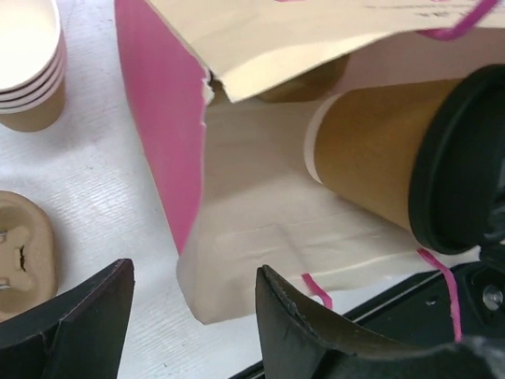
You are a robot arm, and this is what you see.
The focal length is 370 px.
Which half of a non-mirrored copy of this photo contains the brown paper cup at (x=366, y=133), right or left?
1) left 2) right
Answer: 2) right
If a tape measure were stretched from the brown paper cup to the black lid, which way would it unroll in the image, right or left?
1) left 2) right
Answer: 2) right
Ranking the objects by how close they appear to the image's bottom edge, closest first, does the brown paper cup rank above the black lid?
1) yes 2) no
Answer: 2) no
